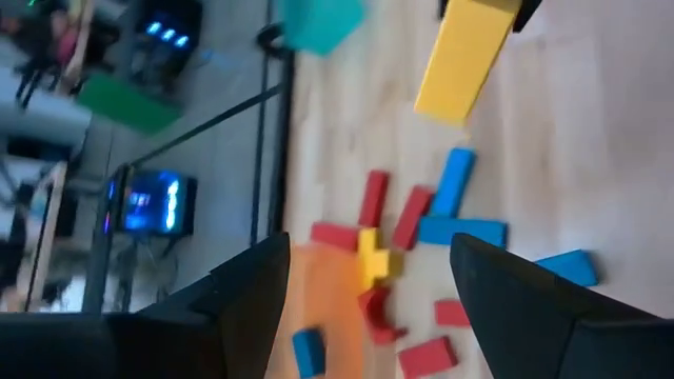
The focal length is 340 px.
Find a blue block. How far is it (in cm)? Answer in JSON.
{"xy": [445, 205], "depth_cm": 37.6}
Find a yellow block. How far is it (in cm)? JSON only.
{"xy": [476, 26], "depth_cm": 15.8}
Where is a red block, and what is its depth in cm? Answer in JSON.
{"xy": [417, 204], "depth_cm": 40.0}
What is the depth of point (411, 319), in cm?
39.2
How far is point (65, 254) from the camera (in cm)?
261.1
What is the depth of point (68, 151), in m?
3.640
